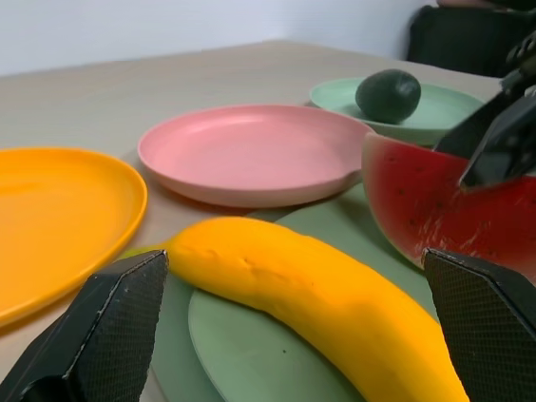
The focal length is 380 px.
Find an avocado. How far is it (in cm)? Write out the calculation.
Location: (388, 97)
Edges: (355, 96), (420, 96)
Span in pixels = 420 - 355 = 65 px
True span ≈ 6.5 cm
Depth = focal length * true span / span in pixels = 380 * 6.5 / 65 = 38.0 cm
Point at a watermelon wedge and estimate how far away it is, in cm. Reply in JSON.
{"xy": [476, 228], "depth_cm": 18.3}
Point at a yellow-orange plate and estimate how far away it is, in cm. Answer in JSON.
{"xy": [47, 214], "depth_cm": 25.4}
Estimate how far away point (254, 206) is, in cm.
24.9
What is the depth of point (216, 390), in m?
0.144
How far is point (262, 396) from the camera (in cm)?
14.2
